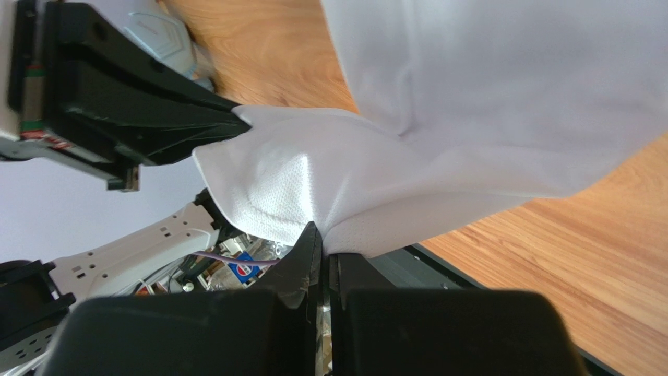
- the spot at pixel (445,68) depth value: 19.8 centimeters.
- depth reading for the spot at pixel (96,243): 73.6 centimeters.
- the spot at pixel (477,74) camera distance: 18.6 centimeters.
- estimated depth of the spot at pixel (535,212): 21.6 centimeters.
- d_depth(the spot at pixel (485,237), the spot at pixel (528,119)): 9.1 centimeters.
